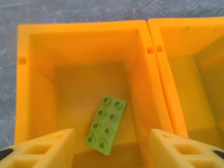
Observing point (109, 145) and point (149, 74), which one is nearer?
point (149, 74)

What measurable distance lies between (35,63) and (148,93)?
0.349ft

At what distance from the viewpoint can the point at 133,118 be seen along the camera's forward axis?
18.0 centimetres

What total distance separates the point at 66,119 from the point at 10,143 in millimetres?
70

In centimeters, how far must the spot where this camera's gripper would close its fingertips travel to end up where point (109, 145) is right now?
6.7

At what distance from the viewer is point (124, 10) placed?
0.235 m

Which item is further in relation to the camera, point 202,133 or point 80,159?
point 202,133

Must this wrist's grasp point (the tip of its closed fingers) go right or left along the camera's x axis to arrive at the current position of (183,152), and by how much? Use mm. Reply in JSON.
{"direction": "right", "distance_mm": 37}

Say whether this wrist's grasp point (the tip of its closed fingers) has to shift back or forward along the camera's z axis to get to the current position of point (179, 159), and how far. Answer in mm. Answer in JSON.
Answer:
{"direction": "back", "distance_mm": 37}

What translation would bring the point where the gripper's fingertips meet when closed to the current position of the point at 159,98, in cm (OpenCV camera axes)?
(4.1, -2.3, 2.3)

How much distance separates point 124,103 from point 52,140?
4.10 inches

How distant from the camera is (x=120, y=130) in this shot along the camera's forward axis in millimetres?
178

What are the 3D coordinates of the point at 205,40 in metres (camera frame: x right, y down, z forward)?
(0.122, -0.057, 0.175)

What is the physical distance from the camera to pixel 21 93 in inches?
4.09

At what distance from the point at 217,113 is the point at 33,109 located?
0.754ft

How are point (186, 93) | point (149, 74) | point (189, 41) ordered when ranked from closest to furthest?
point (149, 74) < point (189, 41) < point (186, 93)

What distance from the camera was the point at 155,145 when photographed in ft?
0.271

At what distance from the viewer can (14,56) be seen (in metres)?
0.191

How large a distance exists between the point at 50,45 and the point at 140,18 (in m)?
0.167

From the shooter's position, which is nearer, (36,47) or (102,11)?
(36,47)

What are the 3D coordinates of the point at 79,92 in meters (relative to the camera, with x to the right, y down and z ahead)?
(-0.041, 0.011, 0.183)

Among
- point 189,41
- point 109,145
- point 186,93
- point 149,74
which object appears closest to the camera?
point 149,74

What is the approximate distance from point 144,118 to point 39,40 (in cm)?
12.7

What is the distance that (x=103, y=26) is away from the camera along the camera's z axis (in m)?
0.130

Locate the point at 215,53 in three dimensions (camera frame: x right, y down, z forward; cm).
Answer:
(14.4, -4.2, 18.6)

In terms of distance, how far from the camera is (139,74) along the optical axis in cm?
14.3

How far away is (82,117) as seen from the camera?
0.176 m
